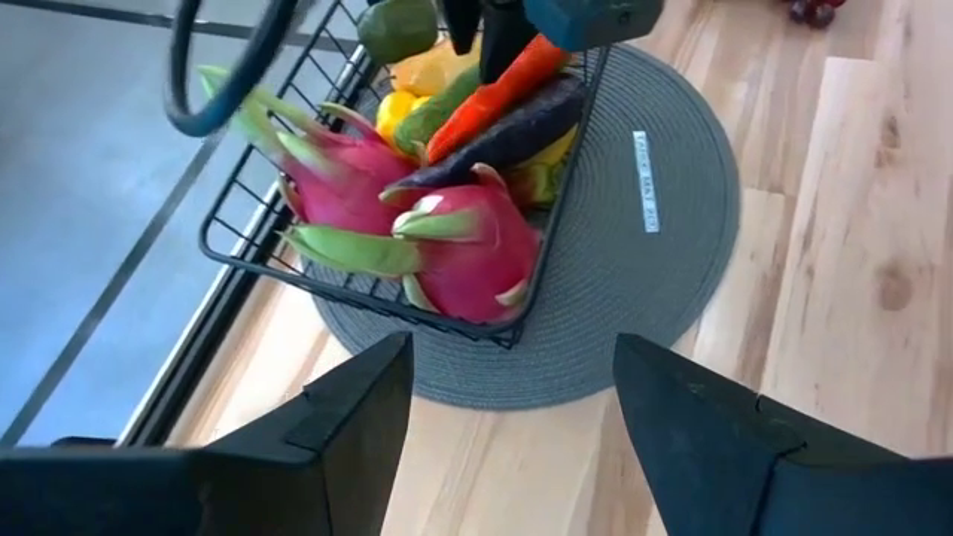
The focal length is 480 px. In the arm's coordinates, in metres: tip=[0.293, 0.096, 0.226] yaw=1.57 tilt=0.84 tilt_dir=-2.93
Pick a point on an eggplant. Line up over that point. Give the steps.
Eggplant: at (541, 119)
Going straight down, the gripper lands at: (580, 460)
Error right in the image ~ -0.002 m
Error up in the image ~ 0.207 m
Image right, in the arm's axes = (cos(yaw), sin(yaw)) = (cos(1.57), sin(1.57)) = (0.001, 1.000)
Image up, in the arm's axes = (-sin(yaw), cos(yaw)) = (-1.000, 0.001)
Move = error right * image right + error up * image up = -0.002 * (0.001, 1.000) + 0.207 * (-1.000, 0.001) = (-0.207, -0.002) m
New position = tip + move = (0.293, 0.096) + (-0.207, -0.002) = (0.086, 0.094) m
Length of the move = sqrt((-0.207)**2 + (-0.002)**2) = 0.207 m
Lined up to begin with (within 0.02 m)? 0.207 >= 0.02, so no
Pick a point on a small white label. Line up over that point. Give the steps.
Small white label: at (644, 163)
Going straight down, the gripper lands at: (580, 460)
Error right in the image ~ 0.072 m
Error up in the image ~ 0.222 m
Image right, in the arm's axes = (cos(yaw), sin(yaw)) = (cos(1.57), sin(1.57)) = (0.001, 1.000)
Image up, in the arm's axes = (-sin(yaw), cos(yaw)) = (-1.000, 0.001)
Move = error right * image right + error up * image up = 0.072 * (0.001, 1.000) + 0.222 * (-1.000, 0.001) = (-0.222, 0.072) m
New position = tip + move = (0.293, 0.096) + (-0.222, 0.072) = (0.071, 0.168) m
Length of the move = sqrt((-0.222)**2 + 0.072**2) = 0.233 m
Lined up to begin with (within 0.02 m)? 0.233 >= 0.02, so no
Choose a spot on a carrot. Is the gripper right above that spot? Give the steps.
Carrot: at (541, 60)
Going straight down, the gripper lands at: (580, 460)
Error right in the image ~ 0.002 m
Error up in the image ~ 0.247 m
Image right, in the arm's axes = (cos(yaw), sin(yaw)) = (cos(1.57), sin(1.57)) = (0.001, 1.000)
Image up, in the arm's axes = (-sin(yaw), cos(yaw)) = (-1.000, 0.001)
Move = error right * image right + error up * image up = 0.002 * (0.001, 1.000) + 0.247 * (-1.000, 0.001) = (-0.247, 0.002) m
New position = tip + move = (0.293, 0.096) + (-0.247, 0.002) = (0.046, 0.098) m
Length of the move = sqrt((-0.247)**2 + 0.002**2) = 0.247 m
Lined up (within 0.02 m)? 0.247 >= 0.02, so no
